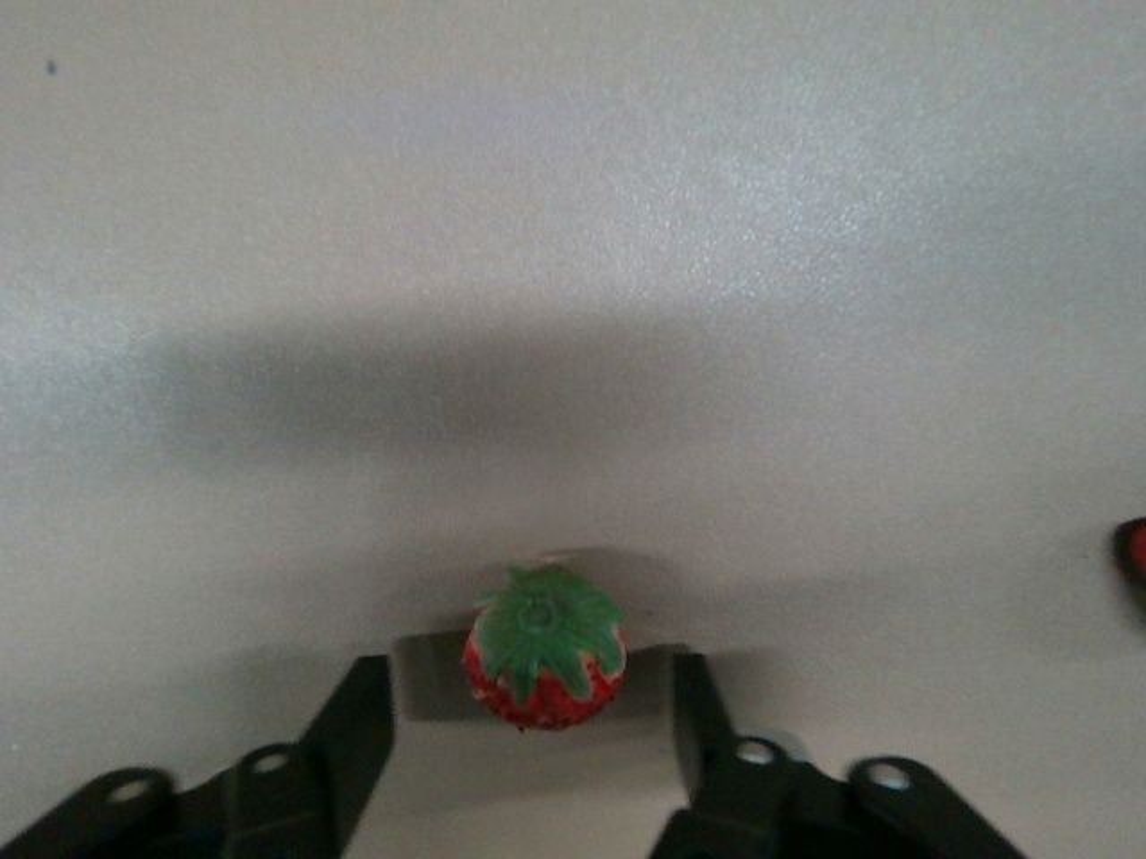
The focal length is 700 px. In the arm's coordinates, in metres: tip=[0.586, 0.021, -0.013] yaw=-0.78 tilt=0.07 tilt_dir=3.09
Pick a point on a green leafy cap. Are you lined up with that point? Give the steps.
Green leafy cap: pixel (547, 659)
Going straight down, the gripper lands at: (531, 684)
Offset right in the picture ≈ 0.006 m
Offset up in the picture ≈ 0.020 m
Picture right, in the arm's axes = (cos(yaw), sin(yaw)) = (cos(-0.78), sin(-0.78)) = (0.711, -0.703)
Picture up, in the arm's axes = (-sin(yaw), cos(yaw)) = (0.703, 0.711)
Move = offset right * picture right + offset up * picture up = 0.006 * (0.711, -0.703) + 0.020 * (0.703, 0.711) = (0.018, 0.010) m
New position = tip + move = (0.586, 0.021) + (0.018, 0.010) = (0.604, 0.031) m
Distance to move = sqrt(0.018^2 + 0.010^2) = 0.021 m
Lined up (within 0.02 m)? 0.021 >= 0.02, so no
